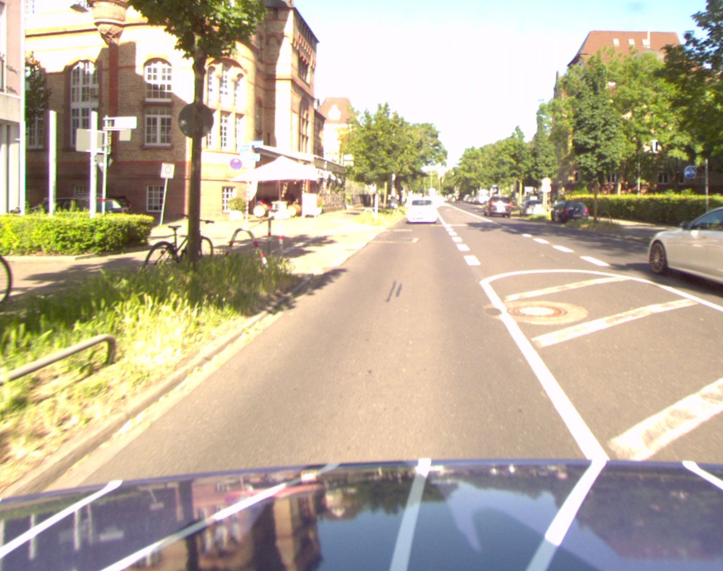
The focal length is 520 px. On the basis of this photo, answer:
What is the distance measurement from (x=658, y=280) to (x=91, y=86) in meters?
31.5

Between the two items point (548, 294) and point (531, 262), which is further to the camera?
point (531, 262)

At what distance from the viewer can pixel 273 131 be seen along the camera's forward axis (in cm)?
4098

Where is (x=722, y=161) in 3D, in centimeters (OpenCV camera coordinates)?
(3416, -1143, 4371)

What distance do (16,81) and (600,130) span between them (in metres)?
23.6

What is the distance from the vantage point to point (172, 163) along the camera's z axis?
95.5ft

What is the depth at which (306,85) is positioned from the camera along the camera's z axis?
145ft

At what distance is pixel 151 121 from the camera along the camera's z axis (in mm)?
28884

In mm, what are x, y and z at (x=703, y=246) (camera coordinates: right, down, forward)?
(5794, -633, 8070)

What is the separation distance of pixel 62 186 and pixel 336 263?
83.2 feet

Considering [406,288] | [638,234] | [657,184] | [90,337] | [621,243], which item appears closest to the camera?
[90,337]

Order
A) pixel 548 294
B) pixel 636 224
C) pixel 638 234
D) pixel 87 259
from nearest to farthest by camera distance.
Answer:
pixel 548 294 < pixel 87 259 < pixel 638 234 < pixel 636 224

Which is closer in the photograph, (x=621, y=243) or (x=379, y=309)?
(x=379, y=309)

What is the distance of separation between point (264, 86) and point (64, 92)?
13832 mm

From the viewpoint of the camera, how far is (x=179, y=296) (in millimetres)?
7001

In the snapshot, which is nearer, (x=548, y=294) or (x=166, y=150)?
(x=548, y=294)

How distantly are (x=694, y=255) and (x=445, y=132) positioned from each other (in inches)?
2600

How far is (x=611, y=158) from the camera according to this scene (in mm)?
23940

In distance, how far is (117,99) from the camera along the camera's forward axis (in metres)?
29.2

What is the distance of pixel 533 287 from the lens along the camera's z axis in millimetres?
8973

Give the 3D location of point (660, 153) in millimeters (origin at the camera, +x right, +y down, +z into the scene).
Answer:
(29444, -12668, 45944)

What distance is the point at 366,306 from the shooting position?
8.05 meters

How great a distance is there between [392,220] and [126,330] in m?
25.2
